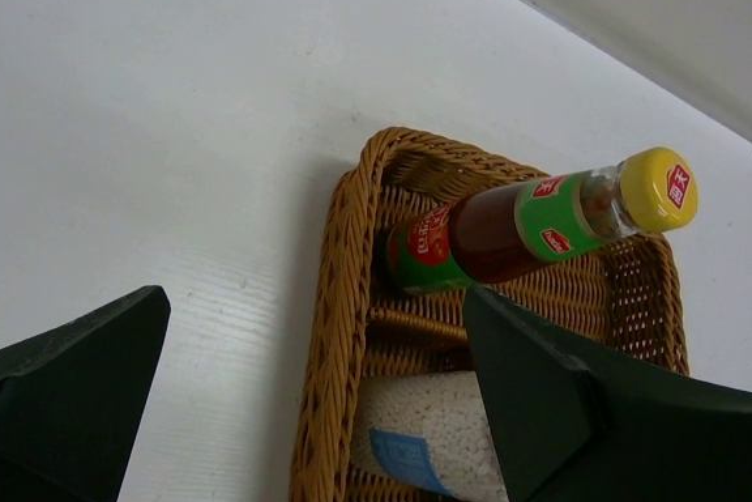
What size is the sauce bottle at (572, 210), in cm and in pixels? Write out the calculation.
True span: about 17.2 cm
Edges: (389, 268), (692, 174)
Span in pixels = sqrt((692 - 389)^2 + (268 - 174)^2) = 317 px
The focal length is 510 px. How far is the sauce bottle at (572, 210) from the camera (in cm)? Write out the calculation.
Depth = focal length * true span / span in pixels = 510 * 17.2 / 317 = 27.7 cm
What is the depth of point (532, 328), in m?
0.106
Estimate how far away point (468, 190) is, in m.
0.374
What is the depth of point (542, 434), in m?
0.096
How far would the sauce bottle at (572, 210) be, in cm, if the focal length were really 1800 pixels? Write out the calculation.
Depth = focal length * true span / span in pixels = 1800 * 17.2 / 317 = 97.7 cm
